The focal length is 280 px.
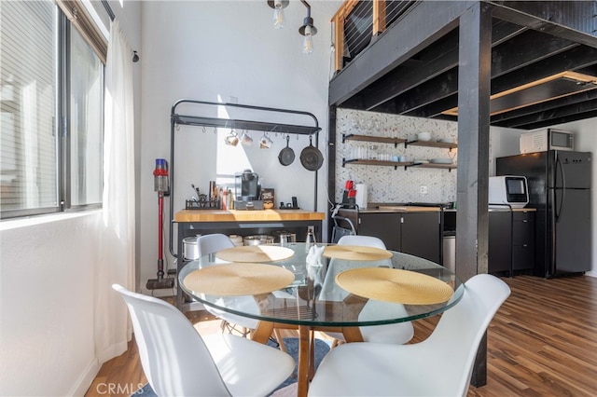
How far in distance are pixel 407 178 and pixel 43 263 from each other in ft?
13.6

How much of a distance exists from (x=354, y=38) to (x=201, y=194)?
273cm

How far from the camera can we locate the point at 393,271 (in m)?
1.31

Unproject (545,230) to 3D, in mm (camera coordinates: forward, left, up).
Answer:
(4051, -3621, -472)

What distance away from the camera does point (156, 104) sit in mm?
3107

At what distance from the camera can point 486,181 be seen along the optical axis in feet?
5.57

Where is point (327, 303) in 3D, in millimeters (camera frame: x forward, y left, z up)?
(1019, -108, -387)

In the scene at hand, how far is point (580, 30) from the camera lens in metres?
1.95

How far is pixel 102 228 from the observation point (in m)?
1.84

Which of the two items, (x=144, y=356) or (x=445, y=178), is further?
(x=445, y=178)

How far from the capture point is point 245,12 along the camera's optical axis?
3412 millimetres

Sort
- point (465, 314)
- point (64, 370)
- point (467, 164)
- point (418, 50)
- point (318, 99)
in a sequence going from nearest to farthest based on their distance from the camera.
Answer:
point (465, 314), point (64, 370), point (467, 164), point (418, 50), point (318, 99)

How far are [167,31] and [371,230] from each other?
3300 mm

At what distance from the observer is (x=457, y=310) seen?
1112mm

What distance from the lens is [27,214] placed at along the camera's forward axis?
1286 mm

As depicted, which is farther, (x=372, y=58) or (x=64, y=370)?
(x=372, y=58)

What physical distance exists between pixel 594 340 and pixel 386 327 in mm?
2156

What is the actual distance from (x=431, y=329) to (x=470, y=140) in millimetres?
1682

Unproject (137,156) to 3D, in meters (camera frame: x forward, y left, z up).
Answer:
(2.95, 1.72, 0.45)

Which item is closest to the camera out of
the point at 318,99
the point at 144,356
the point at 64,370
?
the point at 144,356

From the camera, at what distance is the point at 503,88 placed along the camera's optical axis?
3176 millimetres

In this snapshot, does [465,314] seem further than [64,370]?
No

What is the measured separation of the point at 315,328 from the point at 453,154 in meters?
4.30
